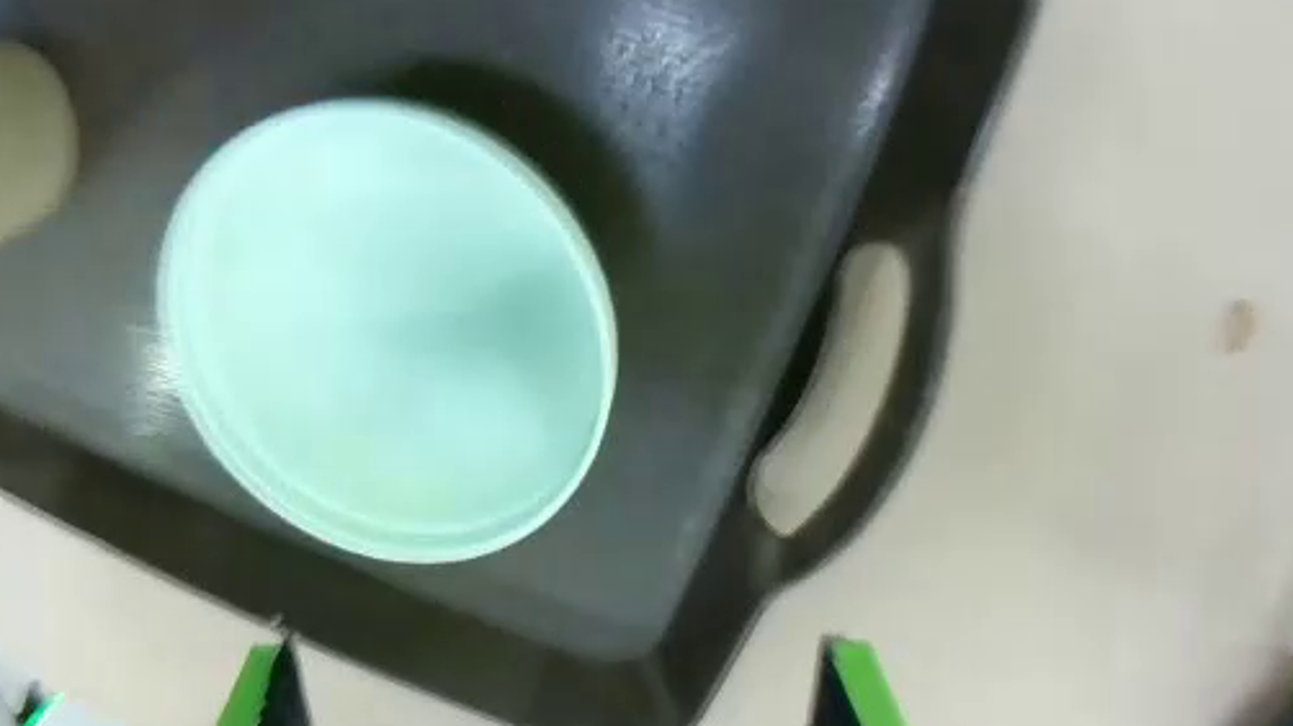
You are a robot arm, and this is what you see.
What depth would a depth sensor at the camera report for the mint bowl at (392, 323)?
1: 144.8cm
2: 26.0cm
3: 81.7cm
4: 46.1cm
Answer: 2
Does the mint bowl at (392, 323) have a width larger than 20cm?
1: No
2: Yes
Answer: 1
